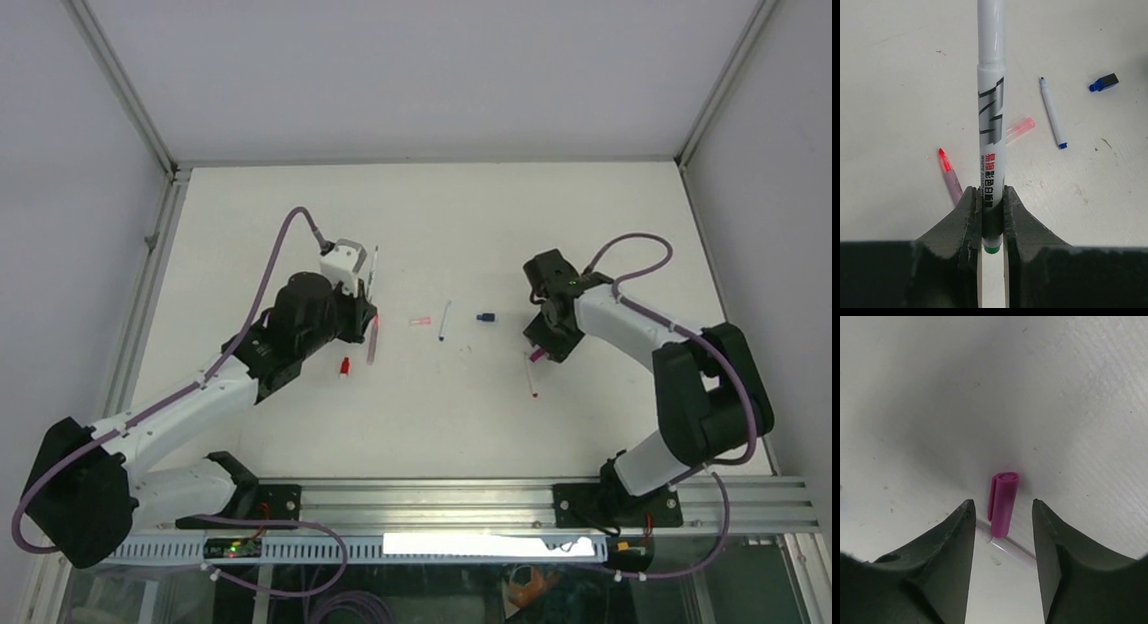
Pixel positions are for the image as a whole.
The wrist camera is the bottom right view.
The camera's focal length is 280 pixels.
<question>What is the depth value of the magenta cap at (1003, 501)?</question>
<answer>Looks like 15 centimetres.</answer>
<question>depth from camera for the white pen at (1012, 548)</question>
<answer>I'd estimate 18 centimetres.</answer>
